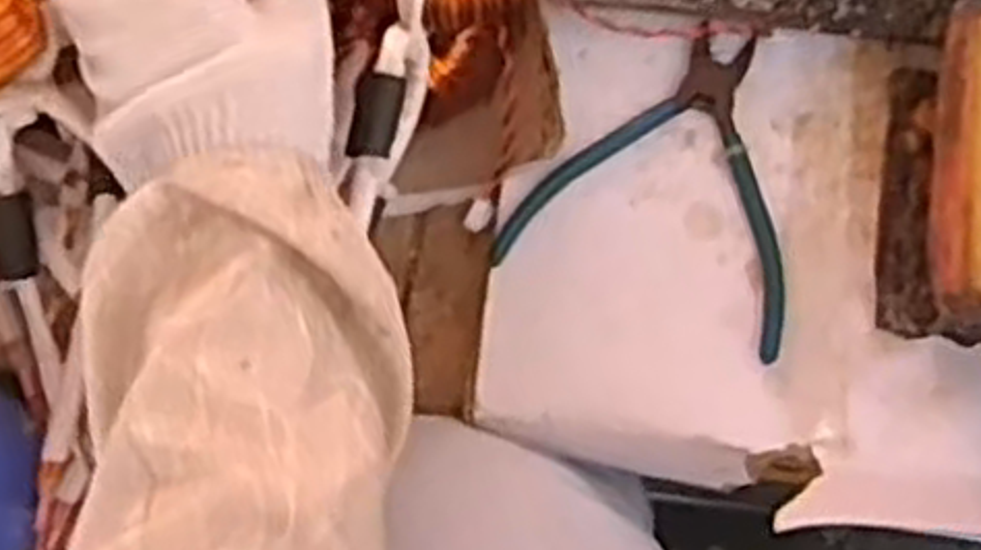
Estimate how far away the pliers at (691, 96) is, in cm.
61.8
